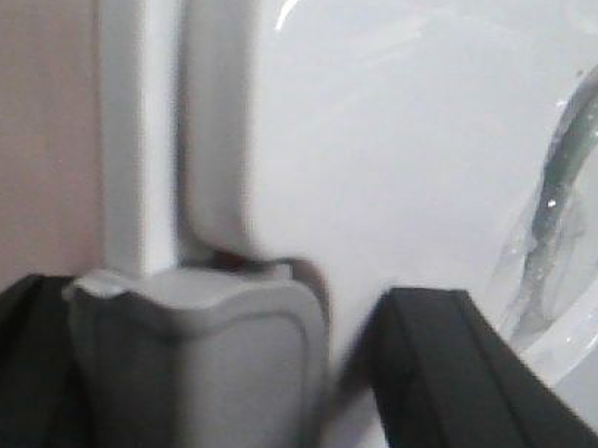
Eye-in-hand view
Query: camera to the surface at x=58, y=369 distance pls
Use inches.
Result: Estimated at 3.4 inches.
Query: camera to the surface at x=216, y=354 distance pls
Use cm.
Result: It's about 8.6 centimetres away.
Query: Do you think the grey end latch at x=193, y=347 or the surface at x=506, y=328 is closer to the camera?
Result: I'd say the grey end latch at x=193, y=347.
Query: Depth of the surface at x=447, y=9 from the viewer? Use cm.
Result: Estimated at 10.2 centimetres.
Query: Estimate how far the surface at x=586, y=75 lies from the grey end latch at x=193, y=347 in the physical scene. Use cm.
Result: It comes to 9.9 centimetres.
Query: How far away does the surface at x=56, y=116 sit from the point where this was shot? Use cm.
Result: The camera is 9.0 centimetres from the surface at x=56, y=116.
